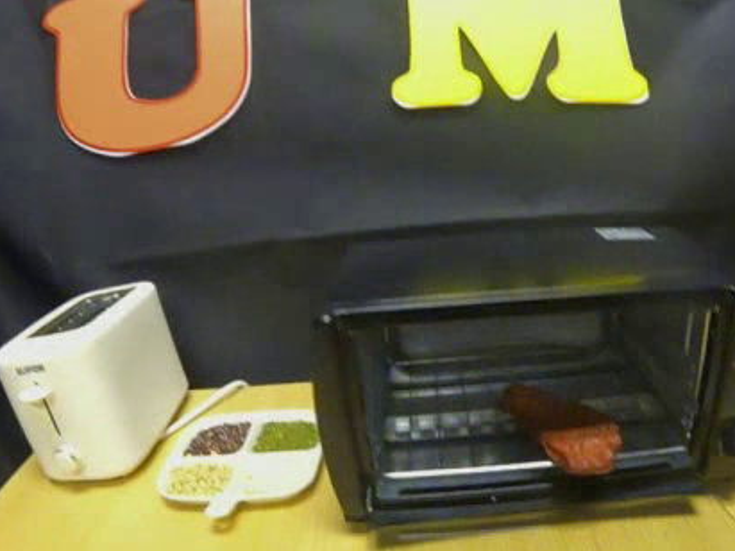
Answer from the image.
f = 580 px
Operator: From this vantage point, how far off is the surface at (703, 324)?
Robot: The camera is 34.7 cm from the surface at (703, 324).
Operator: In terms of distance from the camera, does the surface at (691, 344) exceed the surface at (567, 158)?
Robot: no
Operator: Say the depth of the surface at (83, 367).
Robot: I'd estimate 45.9 cm.
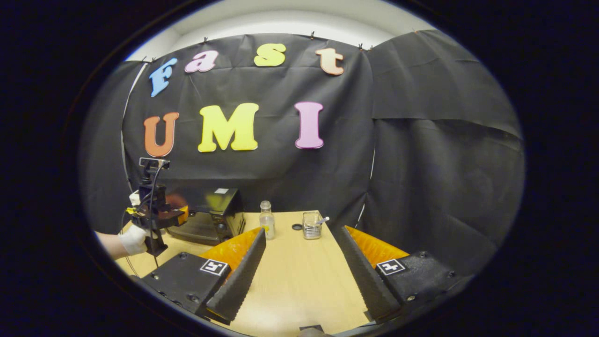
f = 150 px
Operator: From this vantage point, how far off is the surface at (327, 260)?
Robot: The camera is 42.9 cm from the surface at (327, 260).
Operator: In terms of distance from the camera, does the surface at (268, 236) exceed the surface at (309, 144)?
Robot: no
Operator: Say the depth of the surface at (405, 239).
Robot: I'd estimate 59.0 cm.
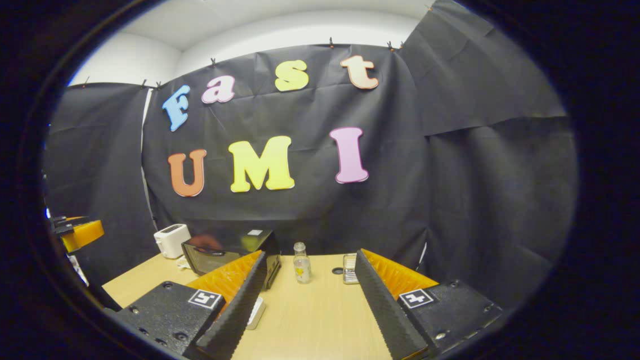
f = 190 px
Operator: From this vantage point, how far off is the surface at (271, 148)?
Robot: The camera is 90.7 cm from the surface at (271, 148).
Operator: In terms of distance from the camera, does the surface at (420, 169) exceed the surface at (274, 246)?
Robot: yes
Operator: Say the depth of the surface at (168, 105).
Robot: I'd estimate 82.6 cm.
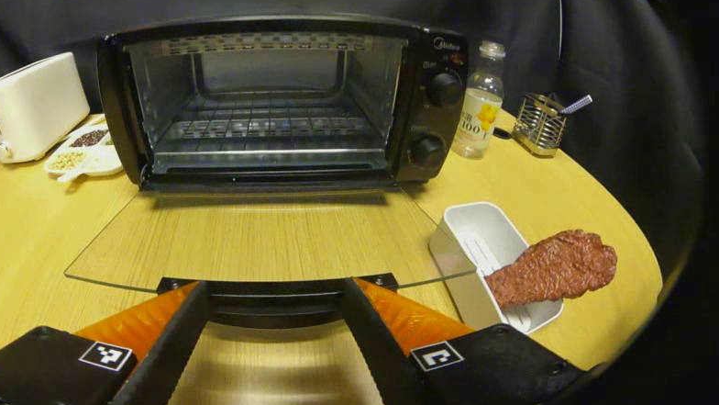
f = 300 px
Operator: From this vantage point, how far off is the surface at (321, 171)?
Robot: The camera is 28.0 cm from the surface at (321, 171).
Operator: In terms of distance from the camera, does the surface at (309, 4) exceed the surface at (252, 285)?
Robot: yes
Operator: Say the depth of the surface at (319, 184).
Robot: I'd estimate 28.2 cm.
